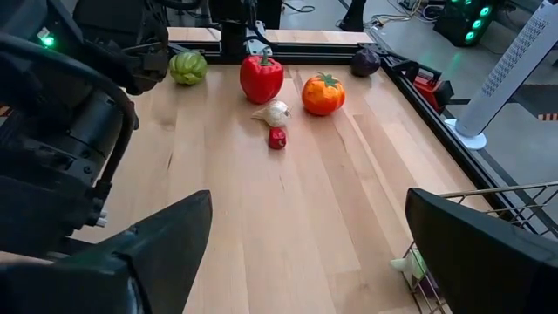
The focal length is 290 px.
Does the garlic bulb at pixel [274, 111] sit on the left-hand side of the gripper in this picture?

Yes

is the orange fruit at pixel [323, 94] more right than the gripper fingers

Yes

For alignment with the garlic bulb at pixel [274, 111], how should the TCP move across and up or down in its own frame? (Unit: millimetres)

19 millimetres to the left, 42 millimetres down

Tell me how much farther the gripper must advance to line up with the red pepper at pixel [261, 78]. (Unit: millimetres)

Approximately 428 millimetres

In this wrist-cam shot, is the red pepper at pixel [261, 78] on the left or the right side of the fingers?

Left

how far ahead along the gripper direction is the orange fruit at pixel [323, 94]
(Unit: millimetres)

Approximately 427 millimetres

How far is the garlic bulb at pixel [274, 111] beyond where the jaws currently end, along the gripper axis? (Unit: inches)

Approximately 15.4 inches

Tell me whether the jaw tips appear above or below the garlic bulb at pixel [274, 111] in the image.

Below

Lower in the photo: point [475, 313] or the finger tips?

Point [475, 313]

